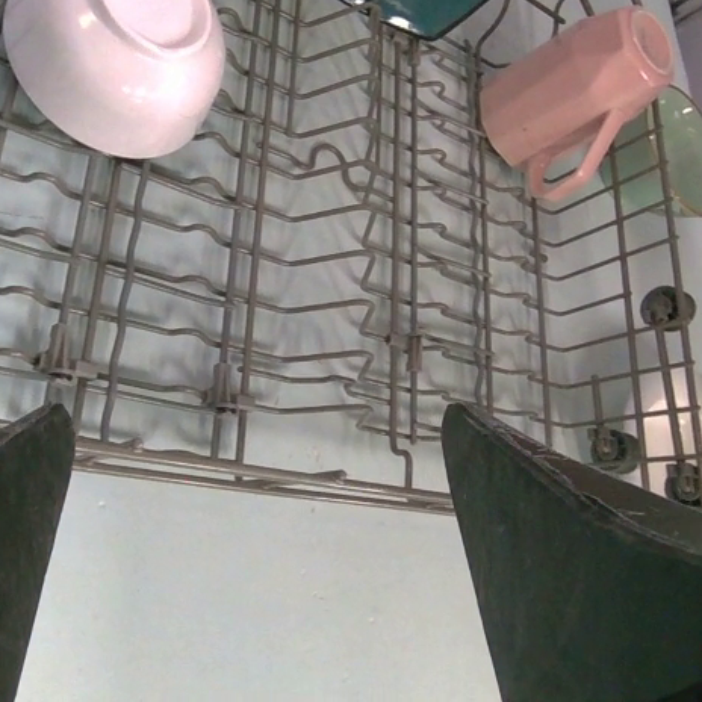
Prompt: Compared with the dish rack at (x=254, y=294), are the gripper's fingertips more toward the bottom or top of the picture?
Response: The gripper's fingertips are closer to the bottom edge than the dish rack at (x=254, y=294).

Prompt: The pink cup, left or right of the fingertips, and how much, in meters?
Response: The horizontal offset in the image from the tool tip to the pink cup is 0.212 m right.

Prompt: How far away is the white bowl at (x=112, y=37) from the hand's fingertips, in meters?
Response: The Euclidean distance from the gripper fingertips to the white bowl at (x=112, y=37) is 0.215 m.

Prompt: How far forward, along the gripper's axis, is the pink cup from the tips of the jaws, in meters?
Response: Looking down the gripper's axis, the fingertips are behind the pink cup by 0.333 m.

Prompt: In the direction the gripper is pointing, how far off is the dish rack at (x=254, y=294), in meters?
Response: Counting only the direction the gripper points, the dish rack is ahead of the jaw tips by 0.168 m.

